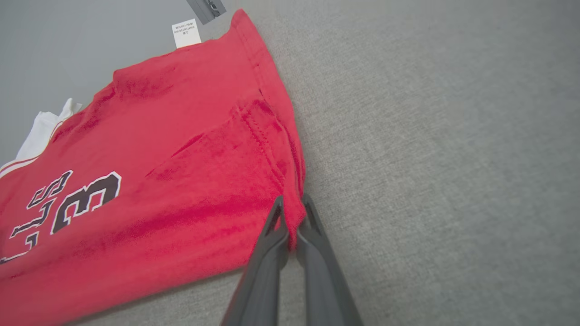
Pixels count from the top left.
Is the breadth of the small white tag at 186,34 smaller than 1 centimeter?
no
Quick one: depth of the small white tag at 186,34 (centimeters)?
23.1 centimeters
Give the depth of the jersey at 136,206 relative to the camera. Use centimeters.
13.8 centimeters
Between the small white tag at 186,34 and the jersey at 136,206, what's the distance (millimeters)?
194 millimeters
